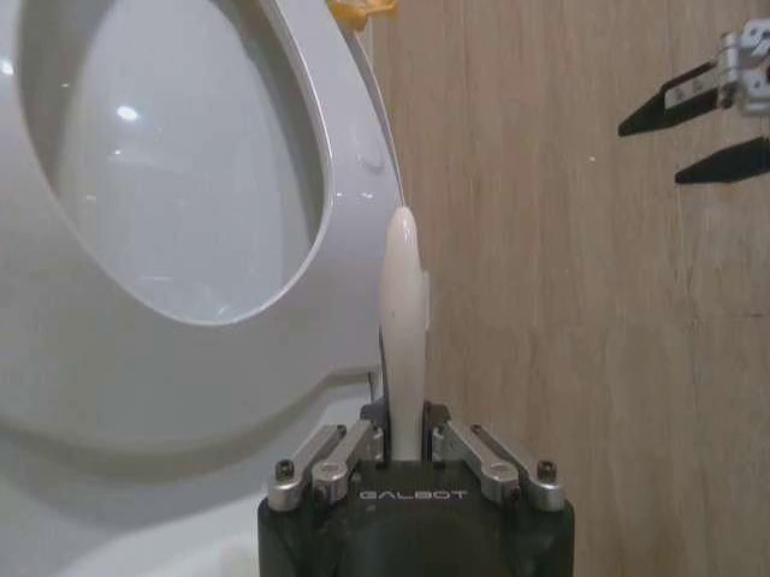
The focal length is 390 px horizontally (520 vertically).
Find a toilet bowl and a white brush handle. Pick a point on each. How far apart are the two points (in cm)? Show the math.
Toilet bowl: pixel (201, 186), depth ≈ 34.3 cm
White brush handle: pixel (402, 289), depth ≈ 16.9 cm
Gap in the image plane ≈ 18.4 cm
Depth gap = 34.3 − 16.9 = 17.4 cm
Total distance = √(gap in the image plane² + depth gap²) = √(18.4² + 17.4²) = 25.3 cm
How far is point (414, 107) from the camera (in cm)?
82.3
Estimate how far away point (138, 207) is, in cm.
30.9
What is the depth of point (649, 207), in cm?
49.6
